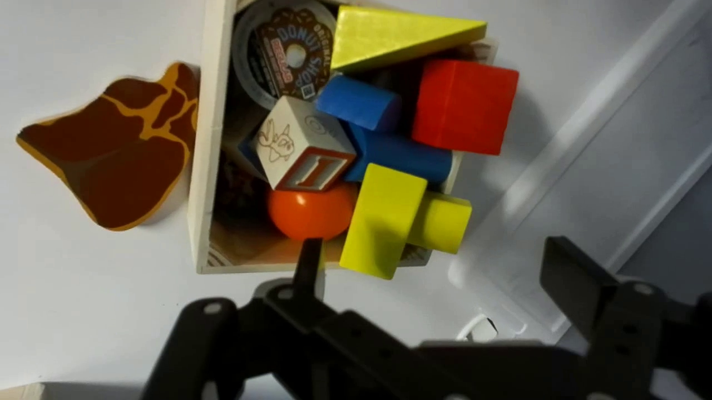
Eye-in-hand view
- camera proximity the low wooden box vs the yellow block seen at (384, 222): the low wooden box
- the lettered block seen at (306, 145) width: 4.1 cm
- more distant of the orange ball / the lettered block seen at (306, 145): the orange ball
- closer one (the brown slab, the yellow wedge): the yellow wedge
